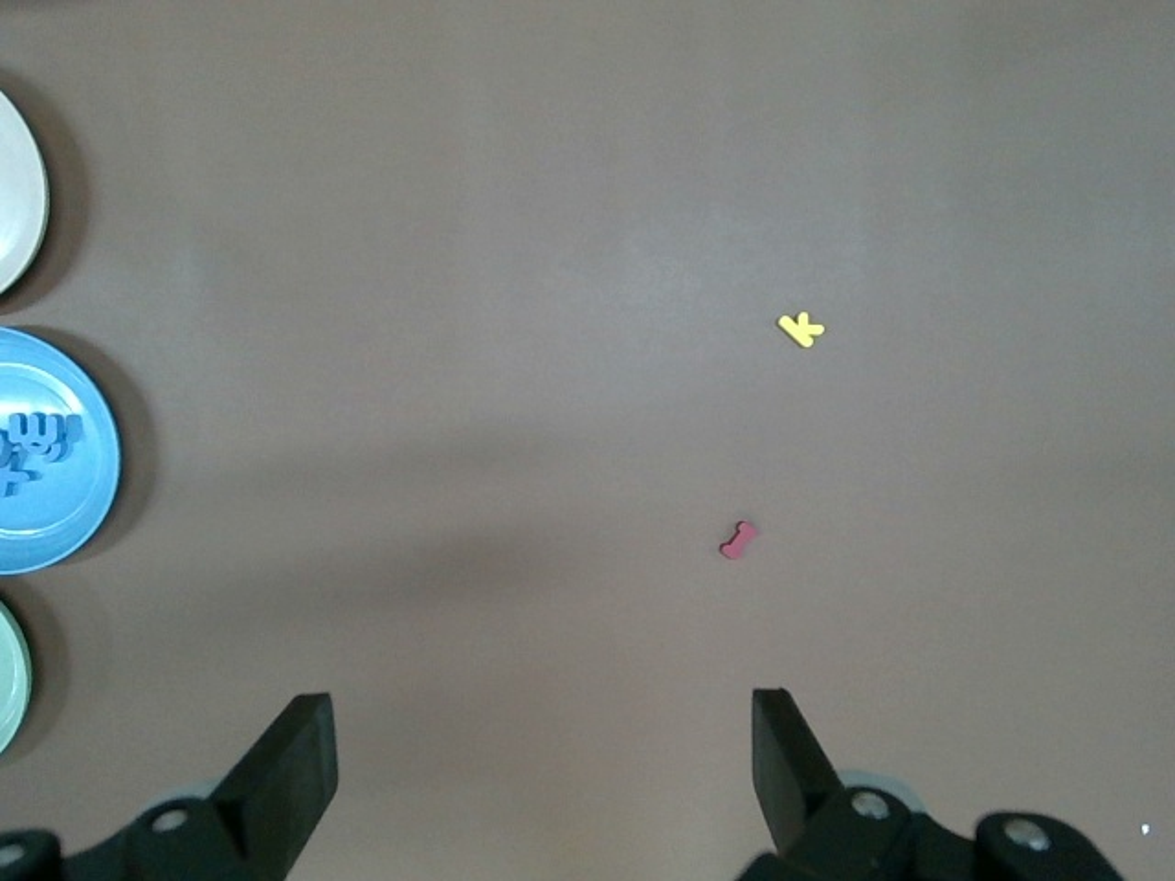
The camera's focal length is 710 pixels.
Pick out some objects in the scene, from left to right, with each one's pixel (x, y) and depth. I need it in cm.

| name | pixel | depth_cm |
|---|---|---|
| blue plate | [59, 443] | 56.8 |
| pink plastic piece | [735, 547] | 59.9 |
| yellow plastic piece | [801, 329] | 57.9 |

